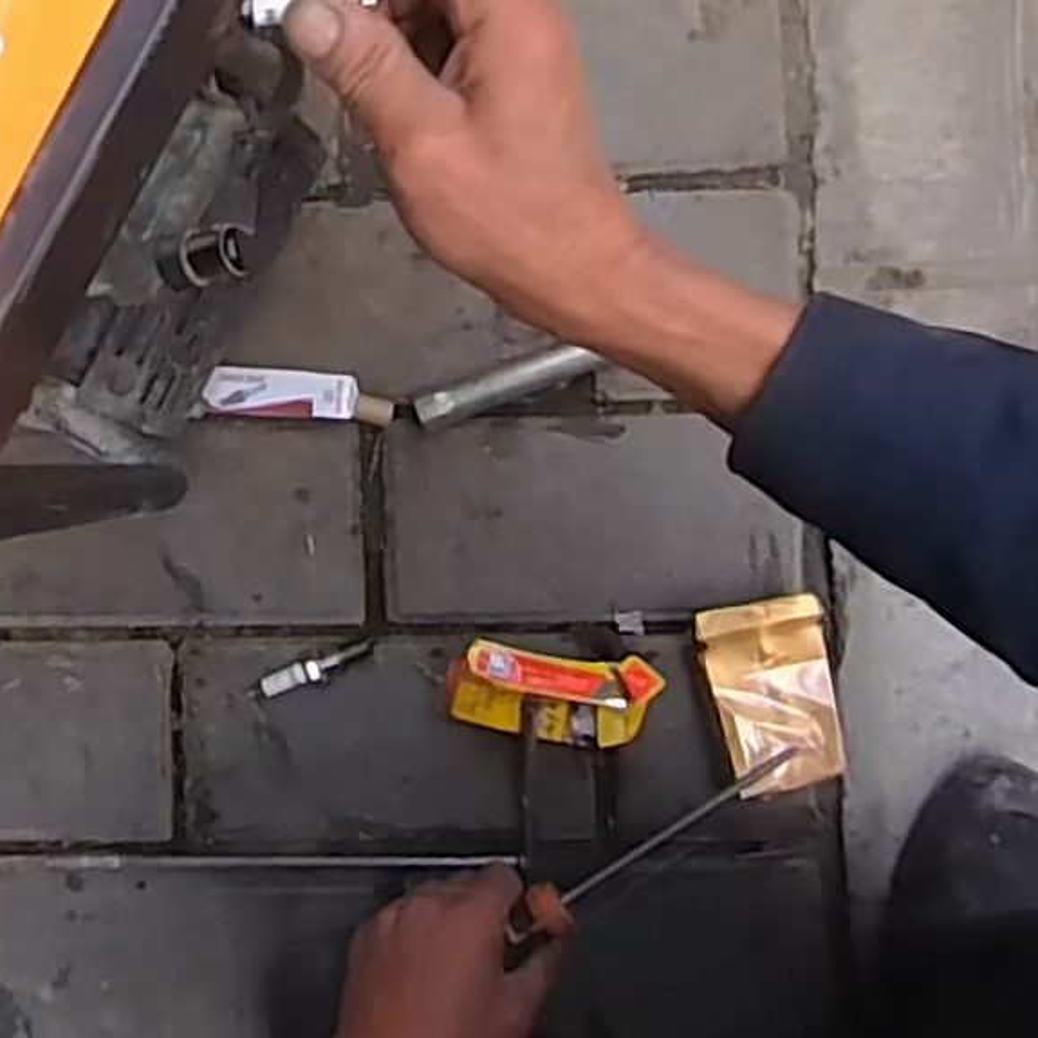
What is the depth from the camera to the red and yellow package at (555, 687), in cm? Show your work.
Opposite edges: (447, 674), (658, 697)
Actual span across the view ≈ 11.7 cm
Span in pixels = √((658 - 447)² + (697 - 674)²) = 212 px
Focal length ≈ 1120 px
Distance from the camera = focal length × actual span / span in pixels = 1120 × 11.7 / 212 = 61.8 cm
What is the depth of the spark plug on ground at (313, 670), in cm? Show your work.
Opposite edges: (252, 691), (373, 653)
Actual span across the view ≈ 7.3 cm
Span in pixels = √((373 - 252)² + (691 - 653)²) = 127 px
Distance from the camera = focal length × actual span / span in pixels = 1120 × 7.3 / 127 = 64.4 cm
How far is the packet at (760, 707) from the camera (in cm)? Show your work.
Opposite edges: (754, 602), (788, 793)
Actual span across the view ≈ 10.7 cm
Span in pixels = √((788 - 754)² + (793 - 602)²) = 194 px
Distance from the camera = focal length × actual span / span in pixels = 1120 × 10.7 / 194 = 61.8 cm
